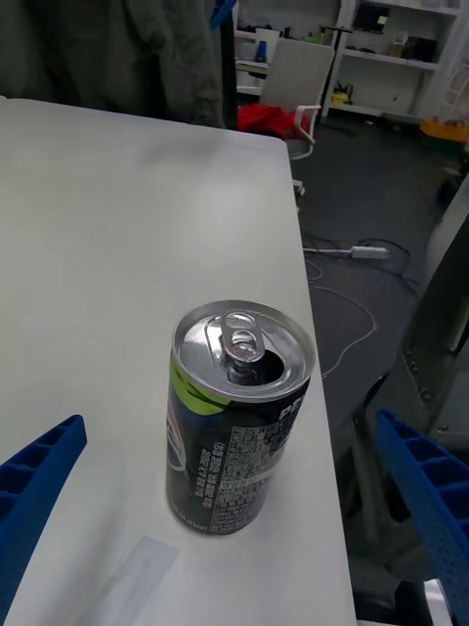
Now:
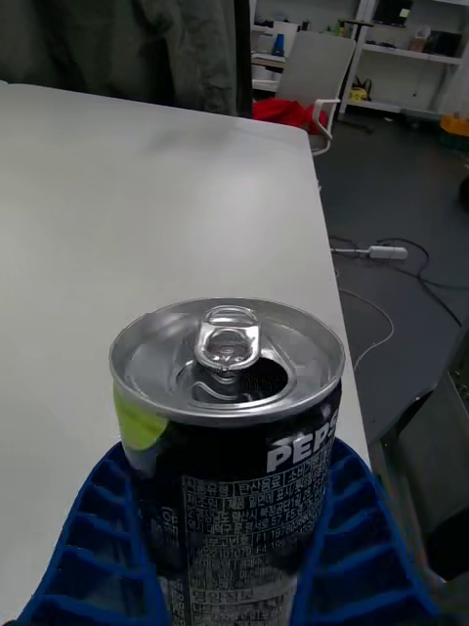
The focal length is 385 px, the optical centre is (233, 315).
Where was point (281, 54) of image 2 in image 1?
[264, 60]
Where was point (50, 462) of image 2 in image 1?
[86, 412]
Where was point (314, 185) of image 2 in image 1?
[291, 193]
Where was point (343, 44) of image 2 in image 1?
[322, 52]
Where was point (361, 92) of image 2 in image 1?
[342, 96]
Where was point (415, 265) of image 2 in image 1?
[397, 264]
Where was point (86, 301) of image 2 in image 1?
[101, 296]
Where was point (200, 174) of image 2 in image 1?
[190, 185]
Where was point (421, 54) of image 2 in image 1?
[399, 59]
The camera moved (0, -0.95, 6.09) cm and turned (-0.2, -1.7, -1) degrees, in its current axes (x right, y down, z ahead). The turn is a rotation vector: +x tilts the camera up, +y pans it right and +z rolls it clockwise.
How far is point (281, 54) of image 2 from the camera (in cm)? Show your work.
Same point in image 1: (264, 60)
Lens distortion: small
Without the rotation = (264, 60) rotated by (0.2, 1.7, 1) degrees = (280, 58)
Disparity in y = 58 - 54 = 4 px, too small to triangulate
Estimated depth ≈ 296.0 cm
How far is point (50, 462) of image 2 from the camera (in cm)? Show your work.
Same point in image 1: (86, 412)
Lens distortion: small
Without the rotation = (86, 412) rotated by (0.2, 1.7, 1) degrees = (97, 407)
Disparity in y = 407 - 462 = -55 px
Pixels from centre = 407 - 315 = 92 px
Depth = (focal length · move down - pixels from centre · move ahead) / disparity = (385 · (-0.95) - 92 · 6.09) / (-55) = (-365.75 - 560.28) / (-55) = -926.03 / (-55) = 16.8 cm
